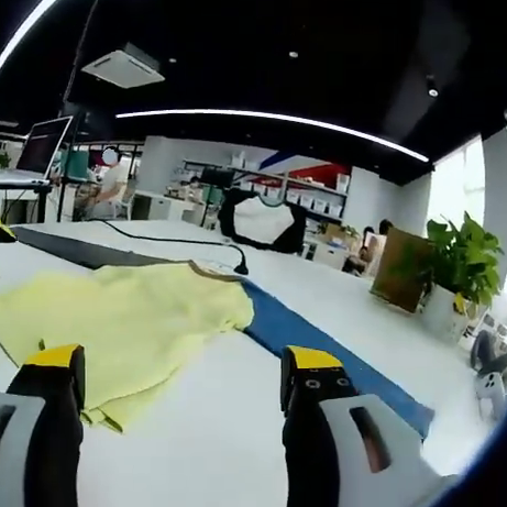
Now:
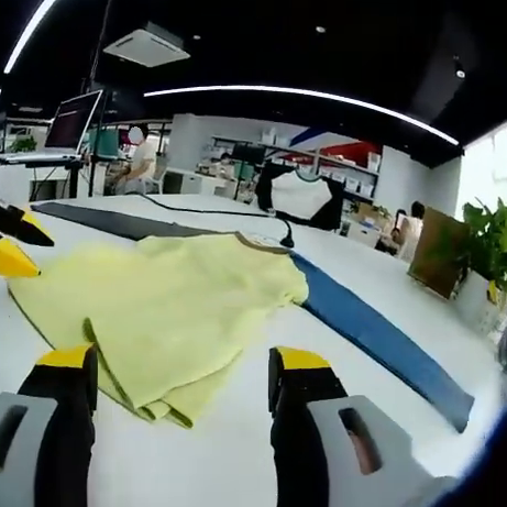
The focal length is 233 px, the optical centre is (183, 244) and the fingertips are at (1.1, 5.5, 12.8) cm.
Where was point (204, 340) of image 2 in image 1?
[142, 360]
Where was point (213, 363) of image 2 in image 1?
[148, 380]
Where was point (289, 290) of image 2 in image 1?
[231, 317]
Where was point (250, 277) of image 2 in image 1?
[195, 305]
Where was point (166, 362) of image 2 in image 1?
[106, 377]
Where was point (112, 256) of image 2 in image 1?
[70, 283]
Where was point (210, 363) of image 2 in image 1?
[145, 380]
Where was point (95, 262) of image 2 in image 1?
[54, 289]
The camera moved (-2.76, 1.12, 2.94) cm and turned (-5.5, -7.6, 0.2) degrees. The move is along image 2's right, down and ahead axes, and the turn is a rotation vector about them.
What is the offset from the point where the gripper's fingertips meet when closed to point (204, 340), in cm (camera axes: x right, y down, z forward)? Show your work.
Match in image 1: (142, 360)
Lens distortion: too large to triangulate
Depth by eye ≈ 17.3 cm
Right of the camera ≈ 1.7 cm
Down from the camera ≈ 7.6 cm
From the fingertips = (right, down, depth) − fingertips = (1.7, 7.6, 17.3) − (1.1, 5.5, 12.8) = (0.6, 2.1, 4.5) cm
Between the fingers? no
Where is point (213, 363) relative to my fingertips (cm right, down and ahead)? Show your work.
Match in image 1: (148, 380)
Lens distortion: too large to triangulate
Depth by eye ≈ 15.2 cm
Right of the camera ≈ 2.2 cm
Down from the camera ≈ 8.7 cm
From the fingertips = (right, down, depth) − fingertips = (2.2, 8.7, 15.2) − (1.1, 5.5, 12.8) = (1.1, 3.2, 2.4) cm
Between the fingers? no
